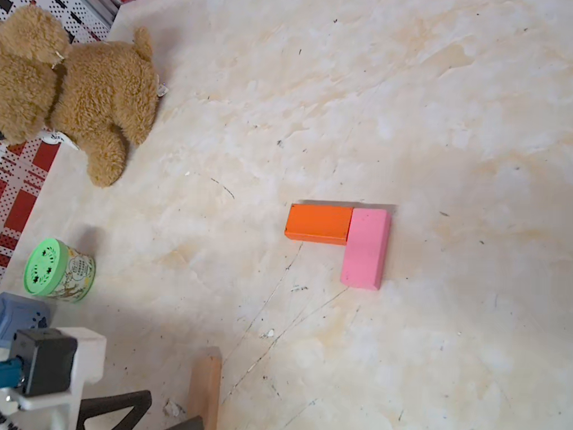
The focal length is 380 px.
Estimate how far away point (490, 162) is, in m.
0.293
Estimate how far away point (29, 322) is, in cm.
47.9
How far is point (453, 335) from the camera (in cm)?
26.7
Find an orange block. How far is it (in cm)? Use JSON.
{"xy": [318, 223], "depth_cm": 33.3}
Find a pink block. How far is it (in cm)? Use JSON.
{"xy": [370, 221], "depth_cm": 31.0}
